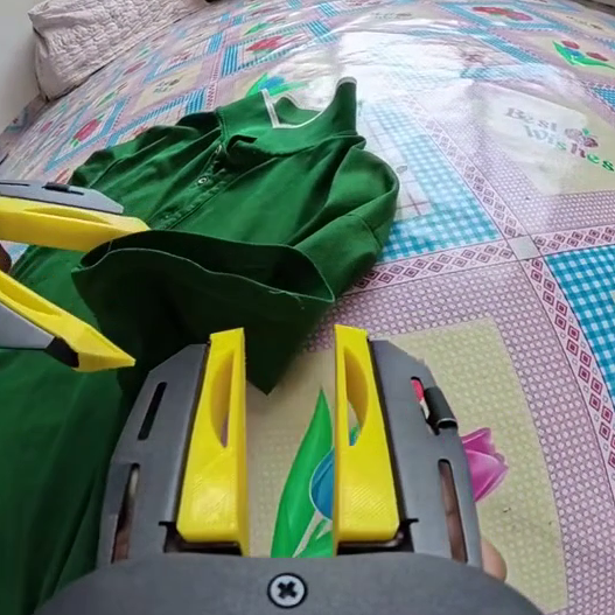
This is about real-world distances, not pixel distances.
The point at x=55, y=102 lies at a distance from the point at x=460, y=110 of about 272.7 cm.
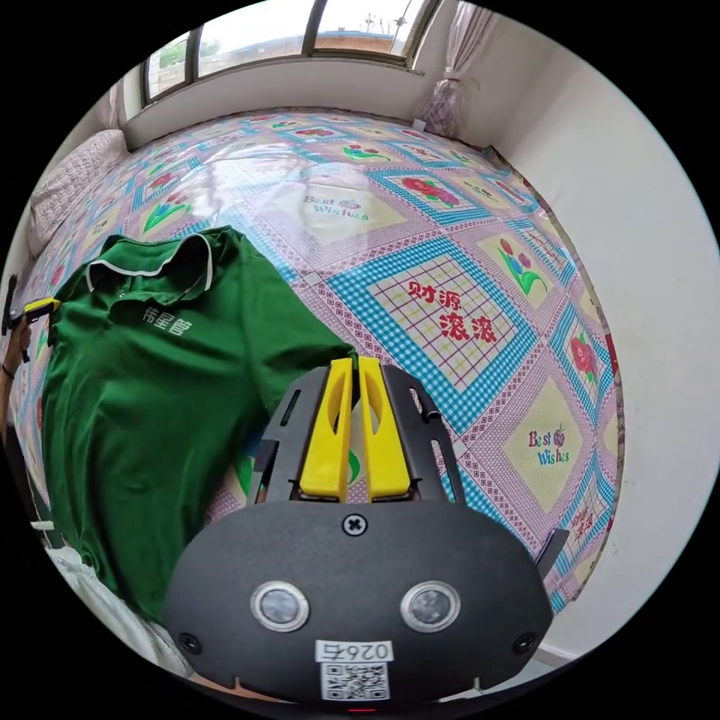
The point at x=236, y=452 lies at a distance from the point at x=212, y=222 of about 44.2 cm.
